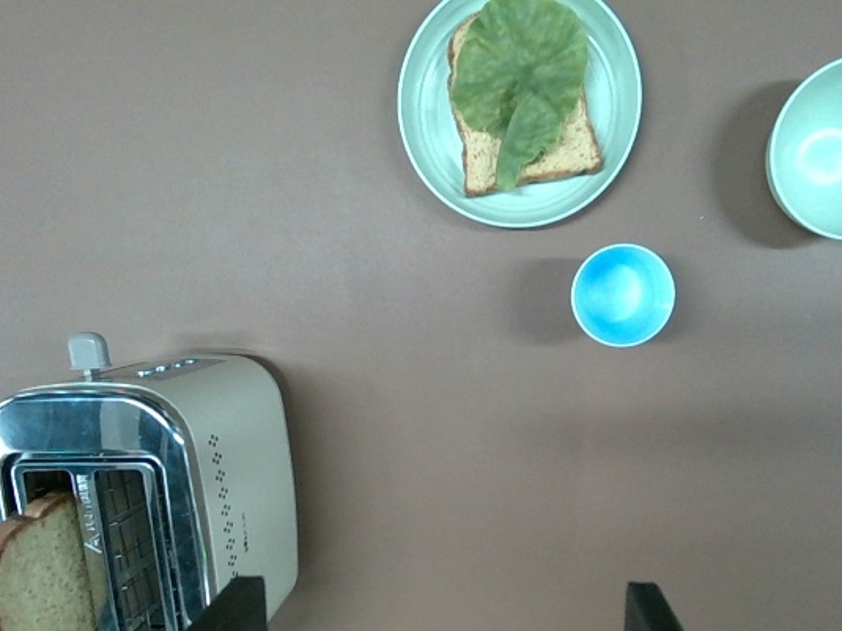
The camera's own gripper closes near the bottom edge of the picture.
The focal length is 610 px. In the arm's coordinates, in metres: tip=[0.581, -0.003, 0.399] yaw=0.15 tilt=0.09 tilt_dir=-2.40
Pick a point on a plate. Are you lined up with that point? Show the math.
Plate: pixel (428, 132)
Going straight down, the gripper lands at: (505, 391)
Offset right in the image ≈ -0.060 m
Offset up in the image ≈ 0.225 m
Image right, in the arm's axes = (cos(yaw), sin(yaw)) = (cos(0.15), sin(0.15)) = (0.989, 0.149)
Image up, in the arm's axes = (-sin(yaw), cos(yaw)) = (-0.149, 0.989)
Move = offset right × image right + offset up × image up = -0.060 × (0.989, 0.149) + 0.225 × (-0.149, 0.989) = (-0.093, 0.214) m
Target = tip + move = (0.581, -0.003) + (-0.093, 0.214) = (0.488, 0.211) m
Length of the move = √((-0.093)² + 0.214²) = 0.233 m
Lined up (within 0.02 m)? 0.233 ≥ 0.02, so no
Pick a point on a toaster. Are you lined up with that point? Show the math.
Toaster: pixel (170, 452)
Going straight down, the gripper lands at: (505, 391)
Offset right in the image ≈ -0.216 m
Offset up in the image ≈ -0.010 m
Image right, in the arm's axes = (cos(yaw), sin(yaw)) = (cos(0.15), sin(0.15)) = (0.989, 0.149)
Image up, in the arm's axes = (-sin(yaw), cos(yaw)) = (-0.149, 0.989)
Move = offset right × image right + offset up × image up = -0.216 × (0.989, 0.149) + (-0.010) × (-0.149, 0.989) = (-0.212, -0.042) m
Target = tip + move = (0.581, -0.003) + (-0.212, -0.042) = (0.369, -0.045) m
Length of the move = √((-0.212)² + (-0.042)²) = 0.216 m
Lined up (within 0.02 m)? 0.216 ≥ 0.02, so no
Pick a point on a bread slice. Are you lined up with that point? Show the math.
Bread slice: pixel (33, 594)
Going straight down, the gripper lands at: (505, 391)
Offset right in the image ≈ -0.308 m
Offset up in the image ≈ -0.101 m
Image right, in the arm's axes = (cos(yaw), sin(yaw)) = (cos(0.15), sin(0.15)) = (0.989, 0.149)
Image up, in the arm's axes = (-sin(yaw), cos(yaw)) = (-0.149, 0.989)
Move = offset right × image right + offset up × image up = -0.308 × (0.989, 0.149) + (-0.101) × (-0.149, 0.989) = (-0.290, -0.146) m
Target = tip + move = (0.581, -0.003) + (-0.290, -0.146) = (0.291, -0.149) m
Length of the move = √((-0.290)² + (-0.146)²) = 0.325 m
Lined up (within 0.02 m)? 0.325 ≥ 0.02, so no
